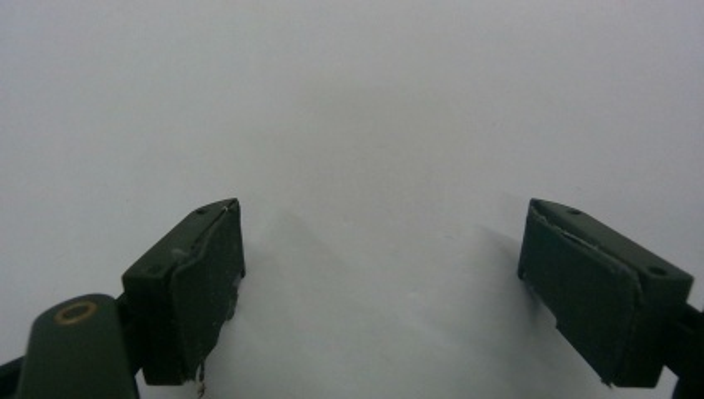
Depth to pixel (52, 258), please. Report lengths in inches. No need to be exact. -> 4 inches
Would you say pixel (32, 19) sits under 13 inches away from the camera? True or false? -> true
Which lies at the greater depth: pixel (113, 123) or pixel (284, 325)? -> pixel (113, 123)
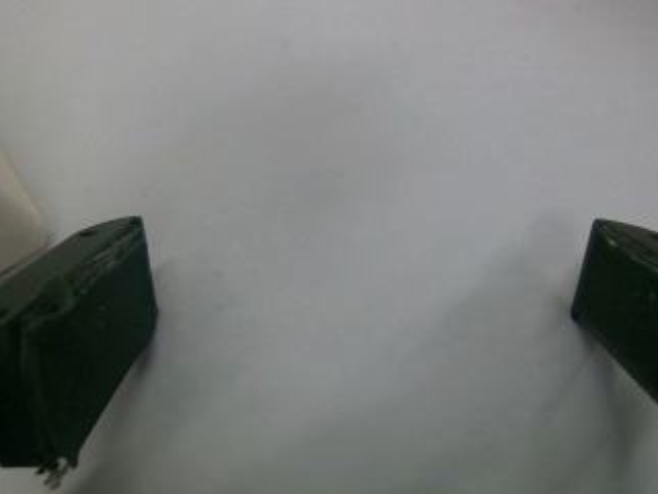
Depth to pixel (632, 338), please. Report lengths in inches. No need to be exact. -> 3 inches
Would you say pixel (467, 112) sits under 7 inches away from the camera? True or false? -> true
Which lies at the greater depth: pixel (46, 42) or pixel (527, 470)? -> pixel (46, 42)
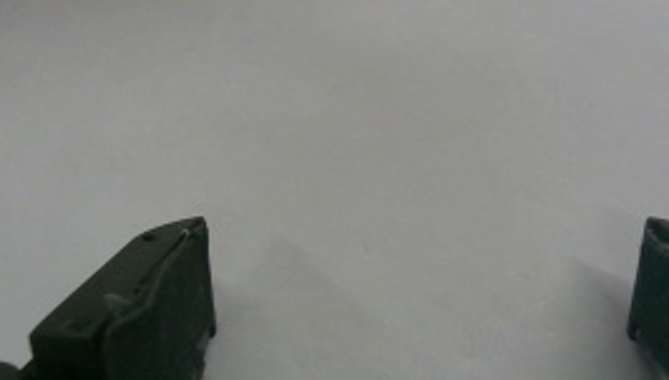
Depth to pixel (222, 164), please. Report lengths in inches. No need to be exact. -> 5 inches
Would you say pixel (627, 79) sits under 10 inches away from the camera? True or false? -> true
Which lies at the greater depth: pixel (179, 174) or pixel (147, 39)? -> pixel (147, 39)
